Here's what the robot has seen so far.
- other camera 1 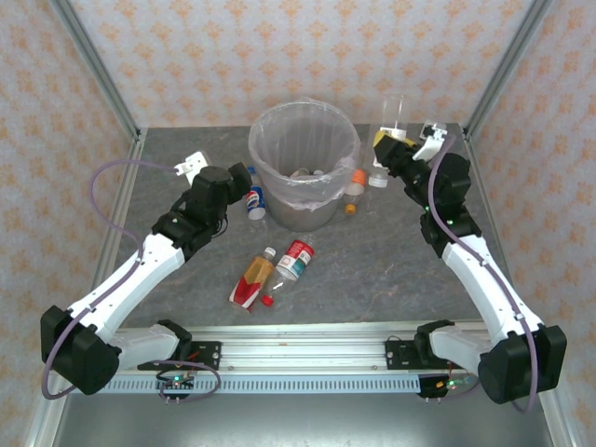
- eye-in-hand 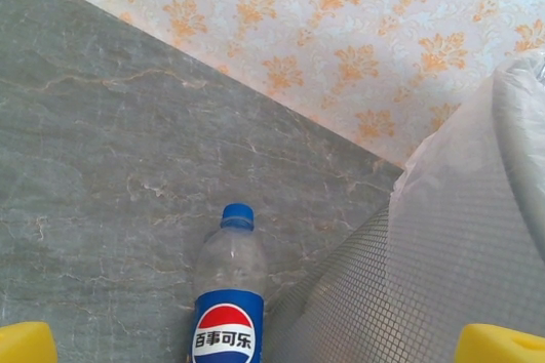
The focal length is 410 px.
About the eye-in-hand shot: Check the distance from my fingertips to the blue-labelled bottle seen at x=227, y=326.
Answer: Looks like 8.3 inches.
